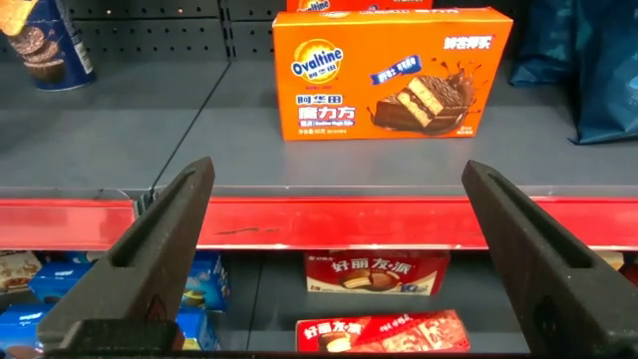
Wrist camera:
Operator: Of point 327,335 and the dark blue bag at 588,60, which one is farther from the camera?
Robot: point 327,335
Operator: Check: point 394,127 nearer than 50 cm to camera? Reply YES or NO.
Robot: YES.
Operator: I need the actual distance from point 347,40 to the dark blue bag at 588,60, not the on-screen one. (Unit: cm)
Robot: 25.7
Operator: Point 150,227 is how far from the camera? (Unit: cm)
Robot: 8.9
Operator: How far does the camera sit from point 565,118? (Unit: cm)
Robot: 33.6
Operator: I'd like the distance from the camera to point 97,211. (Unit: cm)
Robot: 25.5
